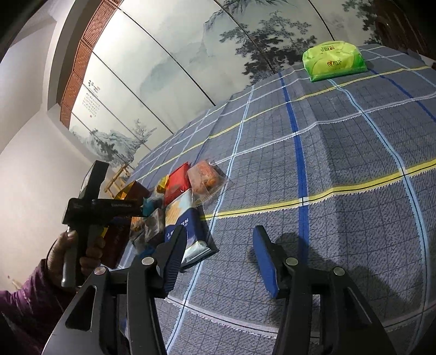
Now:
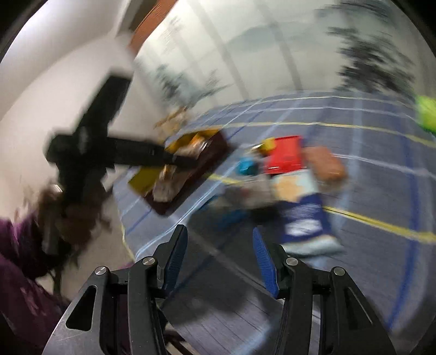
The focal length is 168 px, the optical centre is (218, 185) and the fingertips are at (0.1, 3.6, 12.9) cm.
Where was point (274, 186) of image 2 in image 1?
[165, 215]
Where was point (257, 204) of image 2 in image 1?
[150, 236]
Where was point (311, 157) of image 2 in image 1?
[191, 176]
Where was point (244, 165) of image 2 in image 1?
[145, 208]
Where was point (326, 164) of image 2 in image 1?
[199, 178]
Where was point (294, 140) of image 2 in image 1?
[183, 167]
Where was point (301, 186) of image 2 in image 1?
[181, 207]
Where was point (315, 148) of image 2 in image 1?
[194, 167]
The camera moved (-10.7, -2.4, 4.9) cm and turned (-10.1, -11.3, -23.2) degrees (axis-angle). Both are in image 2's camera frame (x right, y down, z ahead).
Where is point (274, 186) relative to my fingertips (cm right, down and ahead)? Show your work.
Same point in image 1: (165, 215)
Lens distortion: too large to triangulate
Estimated depth ≈ 20.7 cm
Right of the camera ≈ 7.2 cm
Down from the camera ≈ 0.2 cm
Offset = (right, down, depth) - fingertips = (7.2, 0.2, 20.7) - (0.1, 3.6, 12.9) = (7.1, -3.4, 7.8) cm
Between the fingers? no
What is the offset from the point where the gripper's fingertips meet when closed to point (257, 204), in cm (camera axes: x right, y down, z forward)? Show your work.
Same point in image 1: (150, 236)
Lens distortion: too large to triangulate
Estimated depth ≈ 18.3 cm
Right of the camera ≈ 4.4 cm
Down from the camera ≈ 2.2 cm
Offset = (right, down, depth) - fingertips = (4.4, 2.2, 18.3) - (0.1, 3.6, 12.9) = (4.3, -1.4, 5.4) cm
Between the fingers? no
